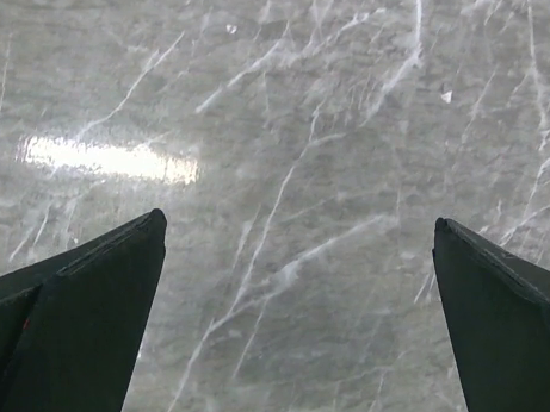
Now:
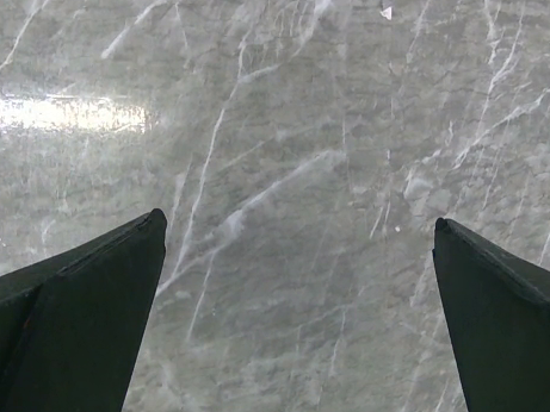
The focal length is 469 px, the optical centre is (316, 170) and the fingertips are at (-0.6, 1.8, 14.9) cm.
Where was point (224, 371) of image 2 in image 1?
out of view
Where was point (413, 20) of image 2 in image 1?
[470, 105]
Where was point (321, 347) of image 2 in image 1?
[357, 406]
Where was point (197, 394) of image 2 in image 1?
out of view
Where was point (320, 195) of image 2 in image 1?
[371, 256]
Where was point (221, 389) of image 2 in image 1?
out of view
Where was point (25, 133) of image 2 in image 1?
[123, 170]
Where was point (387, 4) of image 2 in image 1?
[447, 88]
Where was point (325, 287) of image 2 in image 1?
[366, 346]
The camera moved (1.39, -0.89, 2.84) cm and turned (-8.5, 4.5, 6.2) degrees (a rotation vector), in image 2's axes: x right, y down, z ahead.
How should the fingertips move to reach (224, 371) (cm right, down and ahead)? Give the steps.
Same point in image 1: out of view, so can't triangulate
Estimated depth: about 30.7 cm
Right of the camera: about -6.1 cm
Down from the camera: about 13.3 cm
From the fingertips = (right, down, depth) - fingertips = (-6.1, 13.3, 30.7) - (-0.6, 1.8, 14.9) = (-5.5, 11.5, 15.8) cm
Between the fingers? no
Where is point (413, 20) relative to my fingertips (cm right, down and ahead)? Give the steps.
Same point in image 1: (470, 105)
Lens distortion: small
With the camera's turn undone = (470, 105) rotated by (8.5, -4.5, -6.2) degrees = (423, 20)
Disparity in x = 423 - 413 = 10 px
Pixels from centre = 423 - 316 = 107 px
Depth = (focal length * move right - pixels from centre * move ahead) / disparity = (469 * 1.39 - 107 * 2.84) / 10 = (651.91 - 303.88) / 10 = 348.03 / 10 = 34.8 cm
Right of the camera = (x - centre x) * depth / focal length = (413 - 316) * 34.8 / 469 = 7.2 cm
Down from the camera = (y - centre y) * depth / focal length = (20 - 170) * 34.8 / 469 = -11.1 cm
From the fingertips = (right, down, depth) - fingertips = (7.2, -11.1, 34.8) - (-0.6, 1.8, 14.9) = (7.8, -12.9, 19.9) cm
Between the fingers? no
